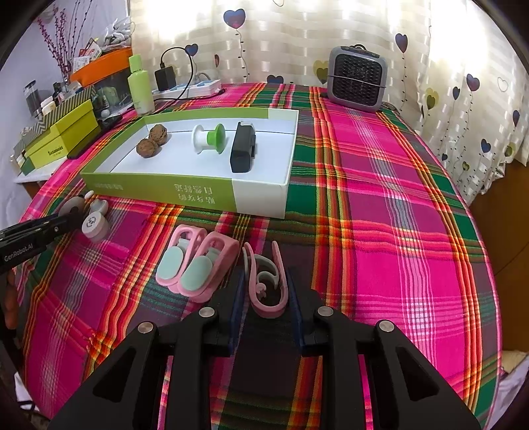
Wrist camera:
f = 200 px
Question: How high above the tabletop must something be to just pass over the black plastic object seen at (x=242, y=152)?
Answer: roughly 28mm

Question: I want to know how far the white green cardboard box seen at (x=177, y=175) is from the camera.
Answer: roughly 140mm

